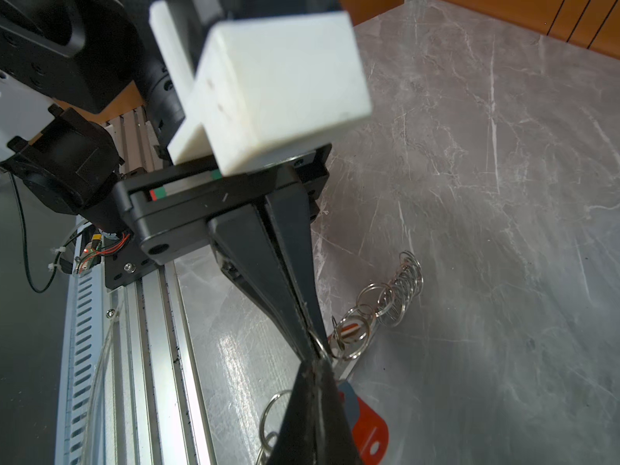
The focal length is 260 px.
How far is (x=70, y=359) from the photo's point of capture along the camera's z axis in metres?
0.295

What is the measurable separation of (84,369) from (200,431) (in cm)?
15.3

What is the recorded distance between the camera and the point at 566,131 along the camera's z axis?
0.333 meters

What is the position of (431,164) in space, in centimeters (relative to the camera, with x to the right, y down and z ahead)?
(16.3, -8.6, 34.4)

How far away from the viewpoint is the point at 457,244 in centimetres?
28.2

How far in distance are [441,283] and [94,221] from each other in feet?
1.368

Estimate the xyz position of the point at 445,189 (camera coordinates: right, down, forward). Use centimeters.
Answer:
(16.9, -5.0, 32.0)

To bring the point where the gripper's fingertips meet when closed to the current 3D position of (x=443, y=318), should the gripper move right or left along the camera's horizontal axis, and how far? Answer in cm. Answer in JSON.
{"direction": "right", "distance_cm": 12.6}

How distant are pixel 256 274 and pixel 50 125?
0.292 m

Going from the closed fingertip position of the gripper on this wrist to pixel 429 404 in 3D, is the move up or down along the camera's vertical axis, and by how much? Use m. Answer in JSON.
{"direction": "down", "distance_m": 0.085}

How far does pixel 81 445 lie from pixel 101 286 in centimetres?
15.7

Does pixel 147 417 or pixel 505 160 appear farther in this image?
pixel 505 160

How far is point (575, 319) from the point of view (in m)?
0.228

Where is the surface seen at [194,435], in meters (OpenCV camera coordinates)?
(-0.103, 0.170, 0.241)

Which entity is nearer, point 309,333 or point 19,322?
point 309,333

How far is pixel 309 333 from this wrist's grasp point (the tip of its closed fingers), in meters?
0.025

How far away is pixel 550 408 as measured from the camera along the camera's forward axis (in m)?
0.203

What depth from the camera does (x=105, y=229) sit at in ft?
1.160

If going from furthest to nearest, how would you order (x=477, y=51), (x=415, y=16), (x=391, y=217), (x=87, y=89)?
(x=415, y=16) > (x=477, y=51) > (x=391, y=217) > (x=87, y=89)

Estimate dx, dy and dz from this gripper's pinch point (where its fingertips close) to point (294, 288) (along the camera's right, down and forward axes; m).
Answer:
(-0.008, -0.024, 0.025)

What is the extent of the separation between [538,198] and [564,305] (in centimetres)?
11.8

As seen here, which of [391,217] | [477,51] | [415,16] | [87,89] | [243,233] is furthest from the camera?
[415,16]

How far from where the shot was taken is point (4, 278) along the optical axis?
1.227 ft

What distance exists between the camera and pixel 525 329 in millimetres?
232

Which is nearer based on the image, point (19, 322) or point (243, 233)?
point (243, 233)

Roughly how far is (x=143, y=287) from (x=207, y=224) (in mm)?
281

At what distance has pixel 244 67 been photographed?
47 millimetres
